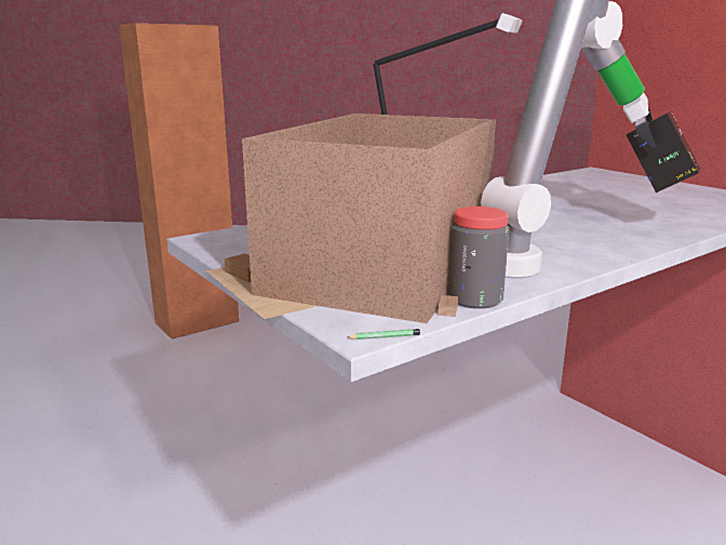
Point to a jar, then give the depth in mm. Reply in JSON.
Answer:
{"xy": [479, 256], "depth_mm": 814}

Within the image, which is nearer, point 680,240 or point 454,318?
point 454,318

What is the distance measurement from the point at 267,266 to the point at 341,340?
17.9cm

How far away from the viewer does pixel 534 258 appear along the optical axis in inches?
37.43

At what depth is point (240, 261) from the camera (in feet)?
3.16

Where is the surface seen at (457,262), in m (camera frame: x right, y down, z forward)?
(0.127, -0.014, 0.834)

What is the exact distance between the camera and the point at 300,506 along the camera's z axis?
1617mm

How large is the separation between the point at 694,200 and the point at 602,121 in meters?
0.46

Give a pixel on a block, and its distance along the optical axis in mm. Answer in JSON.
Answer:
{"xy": [447, 306], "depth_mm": 816}

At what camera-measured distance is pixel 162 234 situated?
240.2 centimetres

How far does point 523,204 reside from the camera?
0.92 m

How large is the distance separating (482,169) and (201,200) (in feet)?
5.51

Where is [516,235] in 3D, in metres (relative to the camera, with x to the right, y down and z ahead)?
(0.236, -0.057, 0.950)

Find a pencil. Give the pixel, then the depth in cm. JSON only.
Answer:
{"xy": [386, 334], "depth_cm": 75.6}

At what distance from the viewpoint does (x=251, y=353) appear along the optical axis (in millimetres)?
2435

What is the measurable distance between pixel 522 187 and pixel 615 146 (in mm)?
1035

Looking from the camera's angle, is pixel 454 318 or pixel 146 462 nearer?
pixel 454 318

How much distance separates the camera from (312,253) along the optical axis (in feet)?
2.73

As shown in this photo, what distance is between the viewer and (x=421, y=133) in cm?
110.2

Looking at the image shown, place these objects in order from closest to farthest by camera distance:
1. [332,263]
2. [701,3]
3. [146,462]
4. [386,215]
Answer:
[386,215], [332,263], [701,3], [146,462]

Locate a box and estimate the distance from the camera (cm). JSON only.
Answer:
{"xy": [666, 155], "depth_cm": 109.0}
